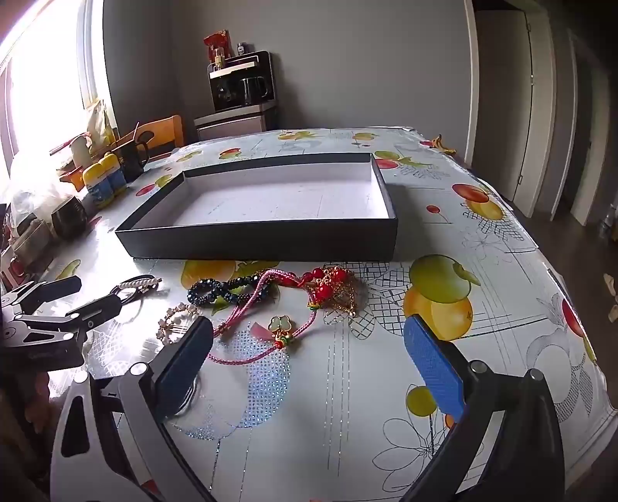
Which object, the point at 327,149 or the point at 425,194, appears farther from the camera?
the point at 327,149

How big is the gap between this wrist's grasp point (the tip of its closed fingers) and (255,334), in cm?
4.6

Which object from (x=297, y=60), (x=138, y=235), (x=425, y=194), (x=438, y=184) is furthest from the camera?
(x=297, y=60)

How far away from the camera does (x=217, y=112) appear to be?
109.0 centimetres

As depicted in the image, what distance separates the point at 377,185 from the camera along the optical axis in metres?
0.25

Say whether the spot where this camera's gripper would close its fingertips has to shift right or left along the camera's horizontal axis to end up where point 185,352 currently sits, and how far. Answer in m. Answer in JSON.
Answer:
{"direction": "left", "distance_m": 0.049}

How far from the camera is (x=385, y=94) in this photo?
1.15 m

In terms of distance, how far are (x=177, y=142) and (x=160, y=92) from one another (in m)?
0.82

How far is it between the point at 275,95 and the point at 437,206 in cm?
140.0

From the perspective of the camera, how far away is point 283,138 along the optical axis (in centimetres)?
57.6

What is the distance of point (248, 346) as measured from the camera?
145 millimetres

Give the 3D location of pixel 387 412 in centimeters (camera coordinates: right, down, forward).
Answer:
(4.4, 8.6, 10.2)

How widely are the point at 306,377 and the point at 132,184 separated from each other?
0.67 meters

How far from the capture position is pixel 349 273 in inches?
7.07

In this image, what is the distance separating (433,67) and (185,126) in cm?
172.3

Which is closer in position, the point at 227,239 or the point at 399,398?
the point at 399,398

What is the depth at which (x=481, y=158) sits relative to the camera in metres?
1.53

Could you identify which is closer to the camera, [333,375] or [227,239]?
[333,375]

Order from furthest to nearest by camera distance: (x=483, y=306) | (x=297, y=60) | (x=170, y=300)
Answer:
(x=297, y=60), (x=170, y=300), (x=483, y=306)

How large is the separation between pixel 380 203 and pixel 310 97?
53.19 inches

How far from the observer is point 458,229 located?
0.21m

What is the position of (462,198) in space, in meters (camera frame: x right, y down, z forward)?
(0.209, -0.073, 0.264)

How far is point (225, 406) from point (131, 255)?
22.5 centimetres

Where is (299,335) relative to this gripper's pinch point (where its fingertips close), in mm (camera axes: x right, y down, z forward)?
(-5, 17, 20)

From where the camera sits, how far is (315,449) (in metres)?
0.09

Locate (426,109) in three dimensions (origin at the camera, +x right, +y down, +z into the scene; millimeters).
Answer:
(762, -914, 1162)

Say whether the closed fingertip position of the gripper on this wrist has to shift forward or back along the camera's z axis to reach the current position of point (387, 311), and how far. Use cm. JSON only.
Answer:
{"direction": "forward", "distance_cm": 2.5}
